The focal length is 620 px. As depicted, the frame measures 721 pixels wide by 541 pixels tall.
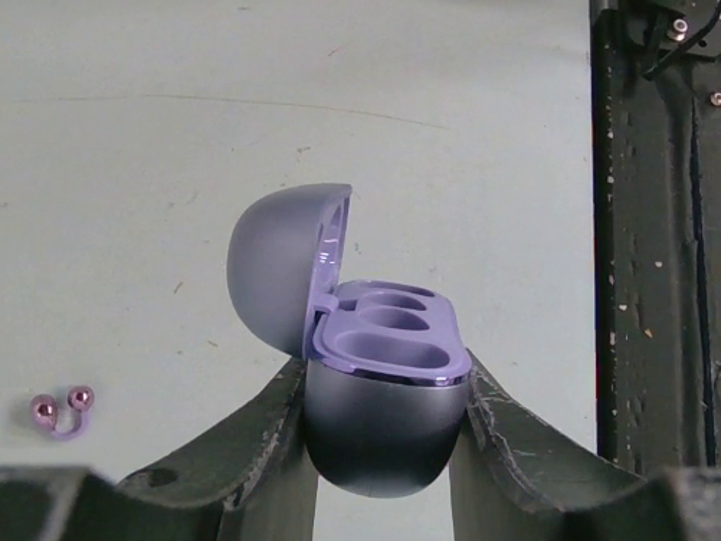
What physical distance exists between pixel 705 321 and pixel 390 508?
21.9cm

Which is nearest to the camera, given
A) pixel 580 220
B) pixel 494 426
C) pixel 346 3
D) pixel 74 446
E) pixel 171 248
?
pixel 494 426

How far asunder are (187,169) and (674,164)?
0.306 meters

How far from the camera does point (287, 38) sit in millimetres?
401

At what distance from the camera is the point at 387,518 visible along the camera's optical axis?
1.057ft

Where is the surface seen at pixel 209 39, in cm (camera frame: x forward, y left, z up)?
(39.7, 9.4, 14.5)

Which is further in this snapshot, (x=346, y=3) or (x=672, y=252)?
(x=346, y=3)

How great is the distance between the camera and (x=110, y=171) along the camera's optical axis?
0.366 m

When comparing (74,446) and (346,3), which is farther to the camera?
(346,3)

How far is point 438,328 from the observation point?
11.5 cm

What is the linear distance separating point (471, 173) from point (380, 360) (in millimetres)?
297

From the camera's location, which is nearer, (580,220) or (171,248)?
(171,248)

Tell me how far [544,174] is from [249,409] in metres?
0.325

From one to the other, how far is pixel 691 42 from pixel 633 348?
0.215 meters

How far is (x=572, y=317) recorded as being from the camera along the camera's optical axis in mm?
362

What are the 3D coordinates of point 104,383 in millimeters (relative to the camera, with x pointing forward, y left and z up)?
(332, 134, -60)

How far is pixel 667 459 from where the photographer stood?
339 mm

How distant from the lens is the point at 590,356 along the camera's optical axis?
1.167 feet

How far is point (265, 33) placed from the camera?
40.1 cm

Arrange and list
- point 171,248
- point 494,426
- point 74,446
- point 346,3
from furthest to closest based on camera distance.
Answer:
point 346,3
point 171,248
point 74,446
point 494,426

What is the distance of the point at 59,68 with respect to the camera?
1.255ft

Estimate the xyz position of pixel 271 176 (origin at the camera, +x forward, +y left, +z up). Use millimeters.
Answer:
(373, 52, 56)

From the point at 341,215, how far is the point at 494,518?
6.0cm
